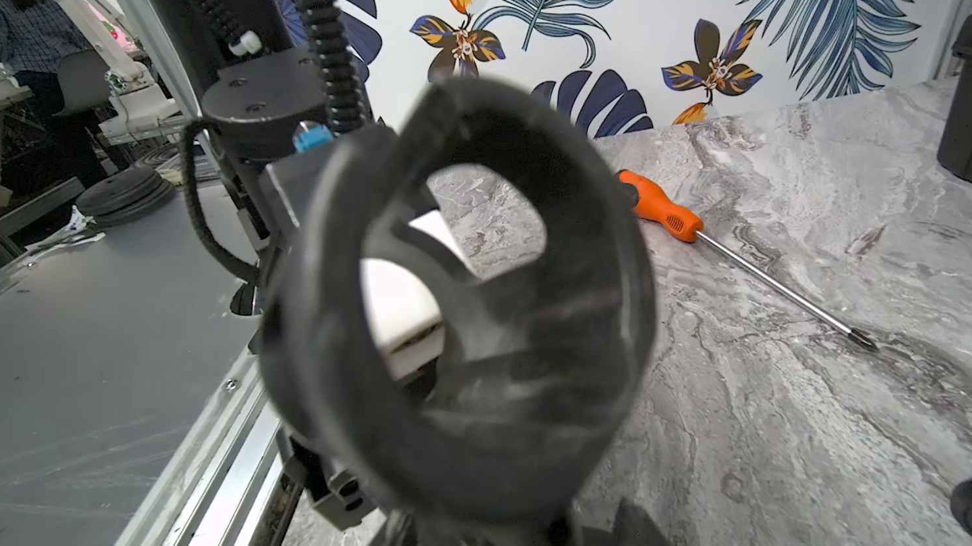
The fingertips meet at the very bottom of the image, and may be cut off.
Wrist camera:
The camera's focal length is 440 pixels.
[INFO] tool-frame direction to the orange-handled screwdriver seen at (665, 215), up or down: down
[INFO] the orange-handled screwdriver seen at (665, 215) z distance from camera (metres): 0.405
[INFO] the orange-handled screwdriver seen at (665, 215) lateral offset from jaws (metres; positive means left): -0.131
